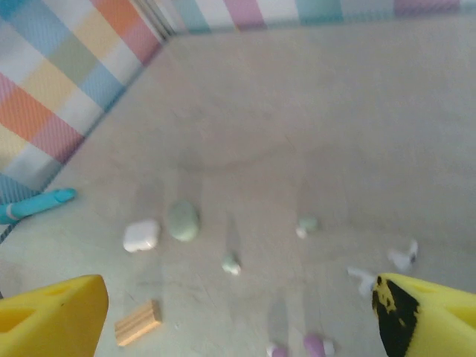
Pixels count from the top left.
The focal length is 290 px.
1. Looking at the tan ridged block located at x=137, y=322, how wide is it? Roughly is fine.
0.03 m
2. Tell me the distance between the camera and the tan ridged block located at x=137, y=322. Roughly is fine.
0.35 m
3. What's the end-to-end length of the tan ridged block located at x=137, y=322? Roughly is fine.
0.06 m
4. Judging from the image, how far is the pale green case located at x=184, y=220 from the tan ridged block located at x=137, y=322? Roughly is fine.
0.14 m
